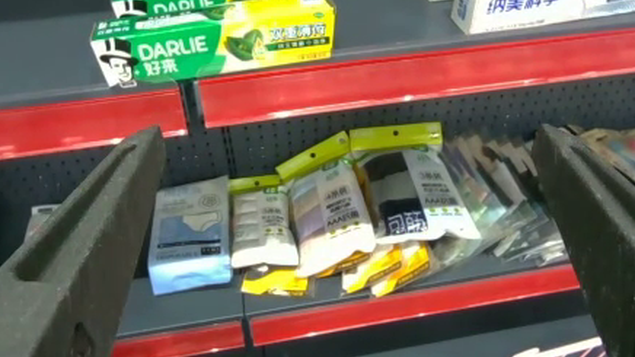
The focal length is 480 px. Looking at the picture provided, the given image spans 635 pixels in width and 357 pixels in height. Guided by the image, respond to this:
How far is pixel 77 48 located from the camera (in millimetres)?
426

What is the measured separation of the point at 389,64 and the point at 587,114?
691 millimetres

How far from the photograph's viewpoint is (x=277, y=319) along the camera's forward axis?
69.6 centimetres

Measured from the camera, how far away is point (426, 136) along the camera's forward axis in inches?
32.61

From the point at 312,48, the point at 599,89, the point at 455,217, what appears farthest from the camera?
the point at 599,89

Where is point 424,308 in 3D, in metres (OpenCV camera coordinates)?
(0.152, 0.187, 0.710)

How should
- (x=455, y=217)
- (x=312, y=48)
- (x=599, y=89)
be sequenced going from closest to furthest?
(x=312, y=48) → (x=455, y=217) → (x=599, y=89)

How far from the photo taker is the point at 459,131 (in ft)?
2.922

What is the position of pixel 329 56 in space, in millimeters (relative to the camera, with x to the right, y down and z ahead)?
(9, -100, 389)

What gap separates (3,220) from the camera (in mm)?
808

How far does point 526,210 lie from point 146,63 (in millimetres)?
606

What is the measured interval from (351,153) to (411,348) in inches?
19.65

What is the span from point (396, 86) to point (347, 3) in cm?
11.6

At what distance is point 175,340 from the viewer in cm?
69.0

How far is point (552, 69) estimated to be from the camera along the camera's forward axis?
1.410ft

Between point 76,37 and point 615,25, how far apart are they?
495mm

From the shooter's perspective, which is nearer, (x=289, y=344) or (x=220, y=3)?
(x=220, y=3)

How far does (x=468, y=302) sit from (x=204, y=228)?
1.342 feet

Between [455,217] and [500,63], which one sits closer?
[500,63]

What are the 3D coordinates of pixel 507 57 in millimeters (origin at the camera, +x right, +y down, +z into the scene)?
(163, -105, 417)

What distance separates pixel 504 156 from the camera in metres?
0.845

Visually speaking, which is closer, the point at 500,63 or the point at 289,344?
the point at 500,63

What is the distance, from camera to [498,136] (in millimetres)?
894
